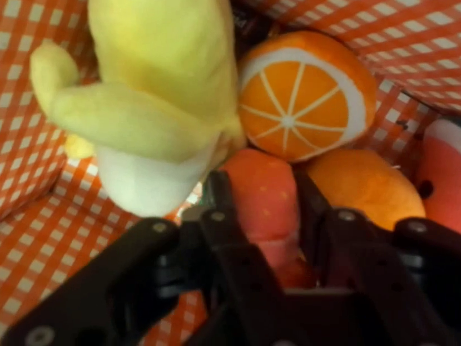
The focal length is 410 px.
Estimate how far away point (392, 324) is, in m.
0.075
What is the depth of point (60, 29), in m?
0.140
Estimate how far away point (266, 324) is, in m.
0.075
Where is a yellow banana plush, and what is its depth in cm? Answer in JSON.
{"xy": [153, 117], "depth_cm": 12.5}
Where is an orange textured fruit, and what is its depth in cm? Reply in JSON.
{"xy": [308, 85], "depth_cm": 14.9}
